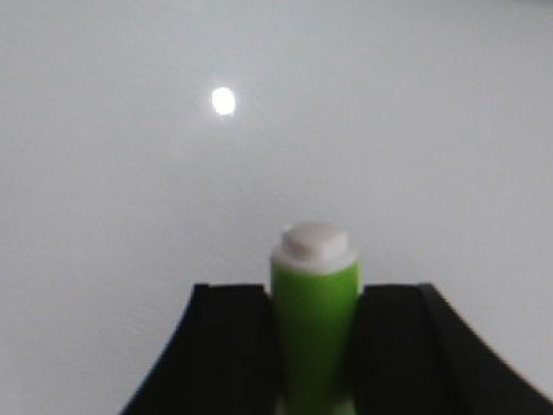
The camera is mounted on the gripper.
Where along the depth axis is the smooth plastic lime green marker @ (316,370), counting from the camera in centimeters?
=> 10.7
Guess how far the surface at (302,105) is from the lens. (in centimeters)
=> 32.9
Figure out whether the surface at (250,339) or the surface at (518,301) is nearer the camera.
=> surface at (250,339)
How far does the surface at (218,117) lie from the point of view of this shot in centimeters?
=> 32.9
In this image, is the surface at (392,378) over 6 centimeters away from the camera?
=> yes
